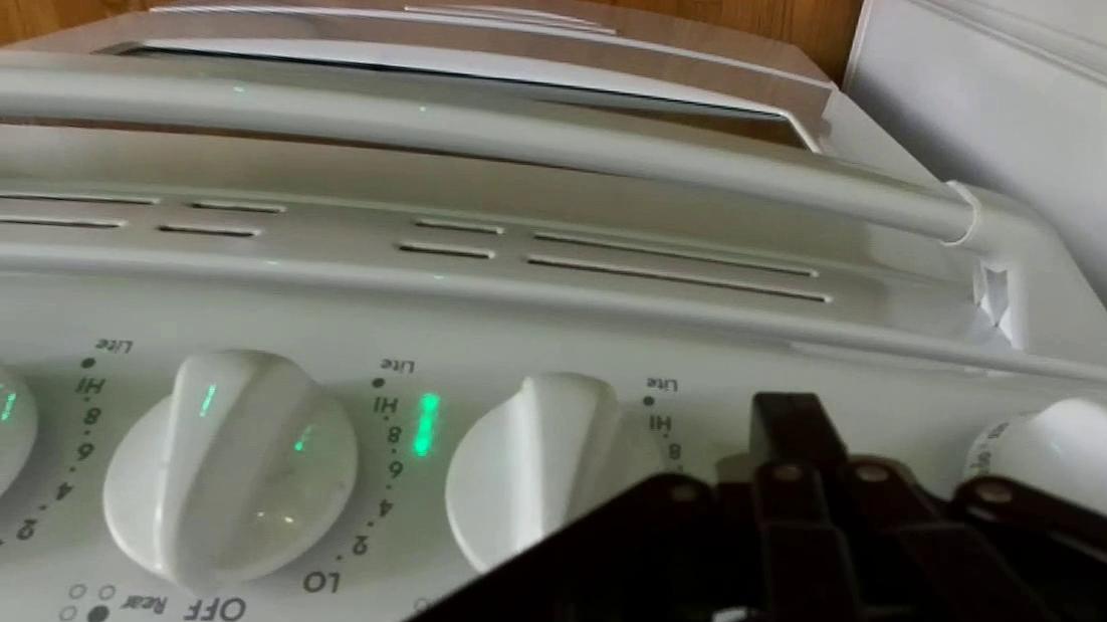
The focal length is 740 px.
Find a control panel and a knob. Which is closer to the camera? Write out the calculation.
Control panel: pixel (300, 312), depth ≈ 20.4 cm
Knob: pixel (532, 453), depth ≈ 15.5 cm
Depths: 15.5 < 20.4
Closer: knob
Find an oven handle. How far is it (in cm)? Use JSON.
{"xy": [481, 136], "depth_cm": 22.0}
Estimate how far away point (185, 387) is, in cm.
15.3
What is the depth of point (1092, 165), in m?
0.45
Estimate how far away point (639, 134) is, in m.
0.23
